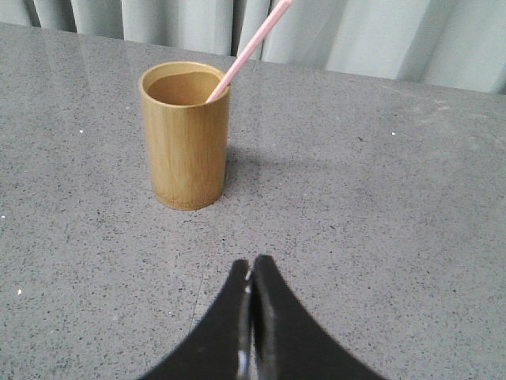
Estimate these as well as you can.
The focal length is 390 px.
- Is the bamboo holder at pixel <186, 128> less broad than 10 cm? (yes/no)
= Yes.
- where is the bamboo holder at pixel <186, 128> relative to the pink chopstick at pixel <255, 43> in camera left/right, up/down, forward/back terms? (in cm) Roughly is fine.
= left: 6, down: 6, forward: 3
